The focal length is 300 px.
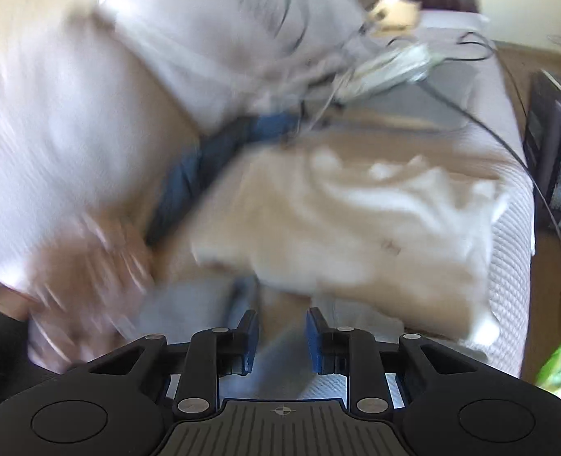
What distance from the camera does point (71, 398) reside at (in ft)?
0.159

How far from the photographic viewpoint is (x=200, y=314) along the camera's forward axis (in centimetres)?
27.0

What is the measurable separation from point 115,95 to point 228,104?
268mm

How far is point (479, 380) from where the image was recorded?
5.5 centimetres

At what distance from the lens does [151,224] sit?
455 millimetres

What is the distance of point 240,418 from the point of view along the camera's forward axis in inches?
2.05

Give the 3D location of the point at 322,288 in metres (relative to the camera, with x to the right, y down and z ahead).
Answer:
(0.038, 0.054, 0.268)

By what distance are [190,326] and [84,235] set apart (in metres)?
0.229

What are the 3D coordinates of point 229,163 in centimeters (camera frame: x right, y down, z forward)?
(-9.0, -11.4, 52.9)

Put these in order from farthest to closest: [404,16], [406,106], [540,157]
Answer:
1. [404,16]
2. [540,157]
3. [406,106]

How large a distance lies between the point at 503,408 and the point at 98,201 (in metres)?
0.556

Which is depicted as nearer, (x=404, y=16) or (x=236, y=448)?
(x=236, y=448)

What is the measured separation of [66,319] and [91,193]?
230 mm

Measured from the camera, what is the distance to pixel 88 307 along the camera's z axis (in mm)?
333

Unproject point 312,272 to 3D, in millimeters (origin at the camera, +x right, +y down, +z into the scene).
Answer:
(29, 41, 274)

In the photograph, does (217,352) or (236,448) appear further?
(217,352)

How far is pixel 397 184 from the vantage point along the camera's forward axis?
303 mm

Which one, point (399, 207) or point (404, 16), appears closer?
point (399, 207)

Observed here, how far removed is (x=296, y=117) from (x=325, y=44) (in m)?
0.610

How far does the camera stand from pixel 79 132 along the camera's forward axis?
44.3cm

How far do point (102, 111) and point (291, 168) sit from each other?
1.272ft

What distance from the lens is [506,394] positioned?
4.8cm

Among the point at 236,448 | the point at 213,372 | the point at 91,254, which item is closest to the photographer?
the point at 236,448
